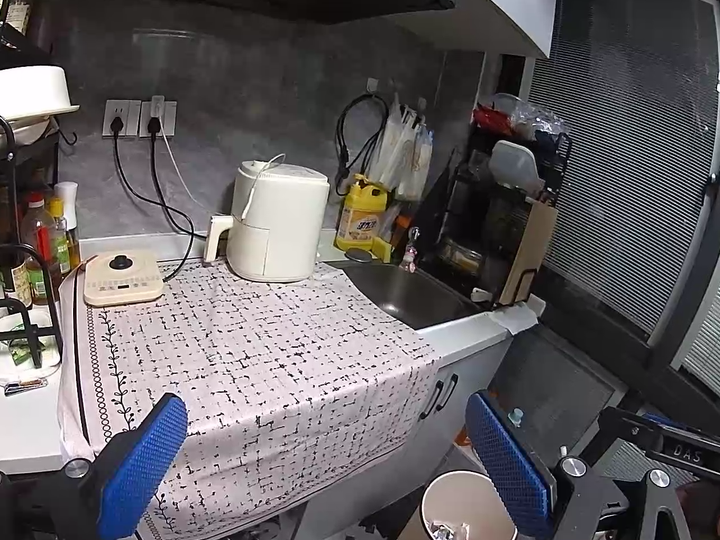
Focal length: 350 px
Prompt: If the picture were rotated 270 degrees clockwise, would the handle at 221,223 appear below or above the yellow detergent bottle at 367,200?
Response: below

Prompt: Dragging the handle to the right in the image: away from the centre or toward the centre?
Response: toward the centre

